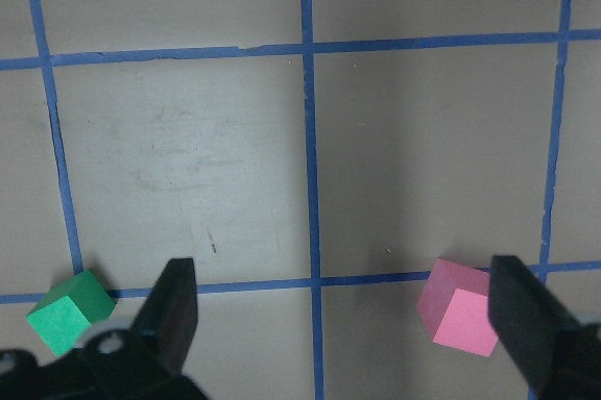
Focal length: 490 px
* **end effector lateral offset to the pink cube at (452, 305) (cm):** 11.7 to the right
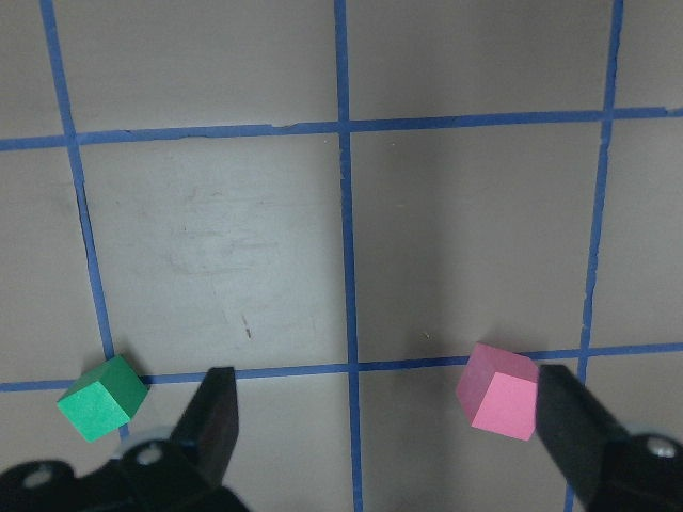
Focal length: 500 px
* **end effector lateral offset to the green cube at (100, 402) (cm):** 24.5 to the left
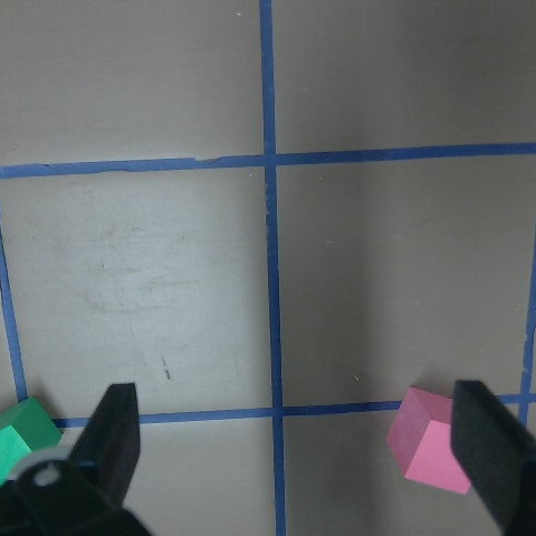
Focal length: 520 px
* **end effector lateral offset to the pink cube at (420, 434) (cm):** 12.4 to the right
